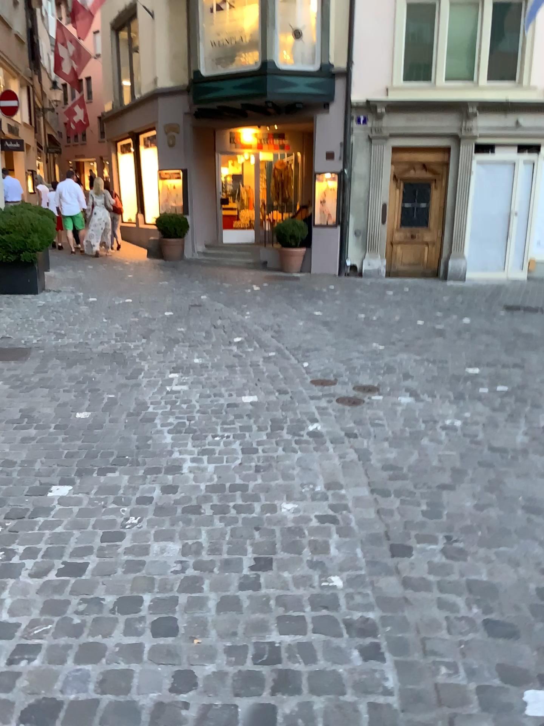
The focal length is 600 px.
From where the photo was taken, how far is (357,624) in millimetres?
1908

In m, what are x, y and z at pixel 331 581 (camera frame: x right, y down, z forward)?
(0.21, 0.80, 2.12)

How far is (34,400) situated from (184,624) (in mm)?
2508

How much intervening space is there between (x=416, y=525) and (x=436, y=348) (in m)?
2.67

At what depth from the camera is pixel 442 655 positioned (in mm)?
1785

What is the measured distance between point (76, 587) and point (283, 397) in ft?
7.49

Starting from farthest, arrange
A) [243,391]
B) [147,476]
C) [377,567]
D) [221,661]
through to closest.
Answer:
[243,391] > [147,476] > [377,567] > [221,661]

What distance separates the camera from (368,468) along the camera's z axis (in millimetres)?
3066

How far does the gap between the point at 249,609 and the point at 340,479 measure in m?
1.08

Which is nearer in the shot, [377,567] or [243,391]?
[377,567]

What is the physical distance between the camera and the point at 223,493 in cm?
276

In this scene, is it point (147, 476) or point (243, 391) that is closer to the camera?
point (147, 476)

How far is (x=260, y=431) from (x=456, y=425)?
117cm

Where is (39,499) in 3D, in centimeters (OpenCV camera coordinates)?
(-102, 64, 266)

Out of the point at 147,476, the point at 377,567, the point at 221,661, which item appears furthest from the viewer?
the point at 147,476

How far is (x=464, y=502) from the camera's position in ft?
8.93

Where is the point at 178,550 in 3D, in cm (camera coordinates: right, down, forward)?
(-35, 74, 229)

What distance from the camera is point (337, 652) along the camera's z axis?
1777mm

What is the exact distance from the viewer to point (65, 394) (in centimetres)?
412

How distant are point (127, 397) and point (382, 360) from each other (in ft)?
6.57

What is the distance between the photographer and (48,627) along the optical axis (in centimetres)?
187

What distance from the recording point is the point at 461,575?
7.16 ft
